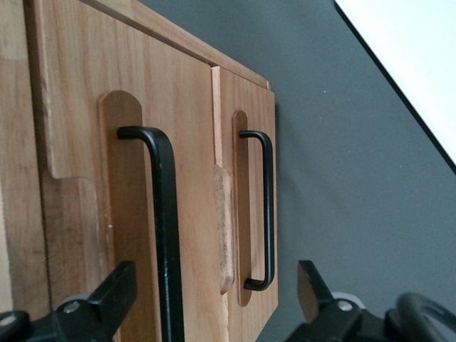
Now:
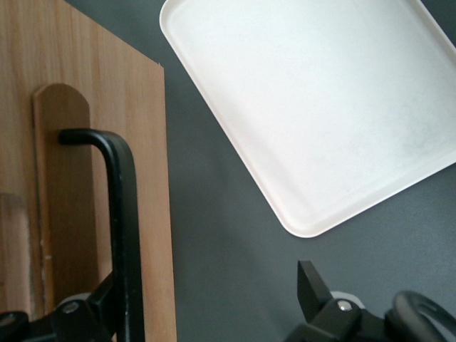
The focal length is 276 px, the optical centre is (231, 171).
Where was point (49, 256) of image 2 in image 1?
moved
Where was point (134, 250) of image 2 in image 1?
on the gripper
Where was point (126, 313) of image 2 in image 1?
on the gripper
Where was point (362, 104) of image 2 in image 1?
out of view
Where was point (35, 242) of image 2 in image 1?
moved
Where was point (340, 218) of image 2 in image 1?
out of view
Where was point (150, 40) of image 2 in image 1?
[314, 12]
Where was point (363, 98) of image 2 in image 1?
out of view
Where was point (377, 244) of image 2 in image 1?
out of view
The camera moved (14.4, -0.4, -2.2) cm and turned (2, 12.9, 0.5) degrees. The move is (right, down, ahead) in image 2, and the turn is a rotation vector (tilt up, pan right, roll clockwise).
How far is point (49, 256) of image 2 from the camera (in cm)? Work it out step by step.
Same point in image 1: it moved, so can't triangulate
Depth ~ 12.1 cm
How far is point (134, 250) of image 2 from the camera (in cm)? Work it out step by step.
Same point in image 1: it moves with the camera, so can't triangulate
Depth ~ 11.9 cm
